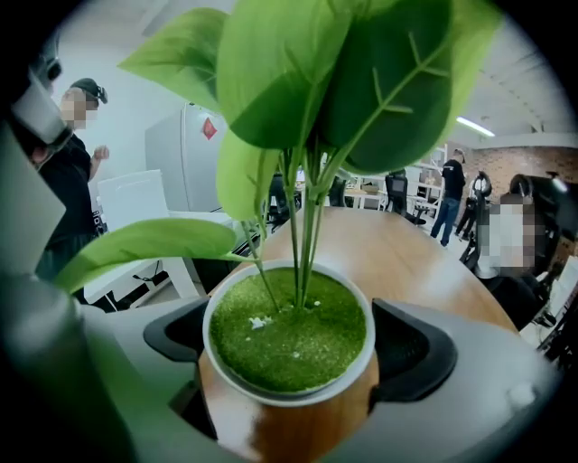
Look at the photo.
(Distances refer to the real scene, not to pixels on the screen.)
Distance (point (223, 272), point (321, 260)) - 73.4 cm
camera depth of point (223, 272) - 80.3 cm
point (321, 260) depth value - 29.9 cm
